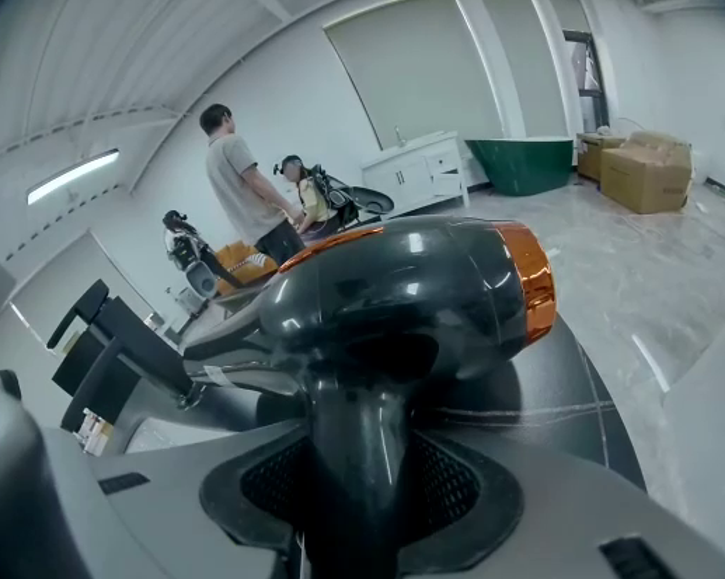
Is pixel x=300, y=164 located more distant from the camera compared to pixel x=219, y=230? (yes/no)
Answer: no
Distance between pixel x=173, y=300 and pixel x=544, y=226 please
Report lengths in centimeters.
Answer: 504 cm
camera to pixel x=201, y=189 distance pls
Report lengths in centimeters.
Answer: 265 cm
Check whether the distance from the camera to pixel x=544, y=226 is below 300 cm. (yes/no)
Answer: yes
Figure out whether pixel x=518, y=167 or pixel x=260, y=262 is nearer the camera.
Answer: pixel x=518, y=167
